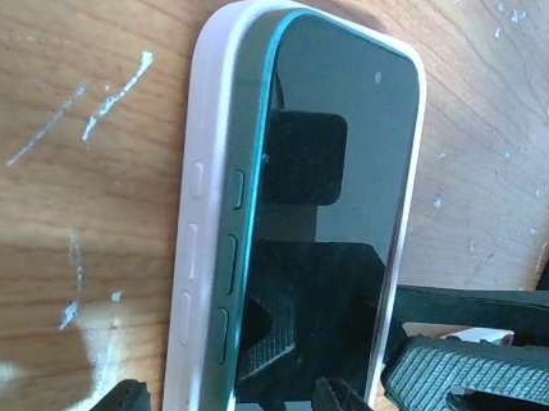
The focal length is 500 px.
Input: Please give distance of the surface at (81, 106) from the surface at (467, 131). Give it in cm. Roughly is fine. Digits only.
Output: 16
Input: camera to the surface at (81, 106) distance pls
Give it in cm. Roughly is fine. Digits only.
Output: 8
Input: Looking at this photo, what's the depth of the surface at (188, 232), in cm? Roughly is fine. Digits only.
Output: 10
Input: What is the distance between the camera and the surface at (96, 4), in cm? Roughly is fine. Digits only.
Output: 8
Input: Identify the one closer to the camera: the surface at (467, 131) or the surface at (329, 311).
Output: surface at (329, 311)
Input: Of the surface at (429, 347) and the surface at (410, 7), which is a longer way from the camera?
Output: surface at (410, 7)
